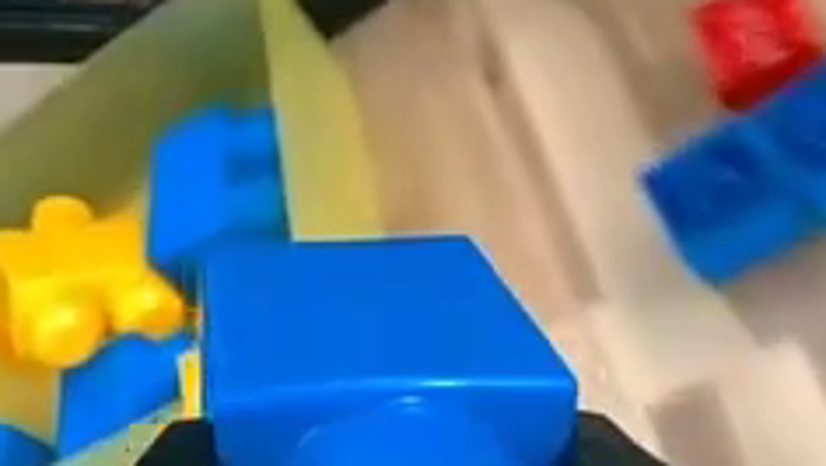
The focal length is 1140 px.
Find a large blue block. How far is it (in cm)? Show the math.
Pixel: (733, 215)
Edge pixels: (696, 142), (758, 260)
Apparent span = √((758 − 696)² + (260 − 142)²) = 133 px
Actual span ≈ 3.6 cm
Distance = focal length × actual span ÷ apparent span = 1140 × 3.6 ÷ 133 = 30.9 cm
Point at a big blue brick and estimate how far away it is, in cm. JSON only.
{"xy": [218, 176], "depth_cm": 42.7}
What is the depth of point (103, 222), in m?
0.500
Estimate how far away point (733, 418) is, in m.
0.297
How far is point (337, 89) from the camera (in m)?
0.426
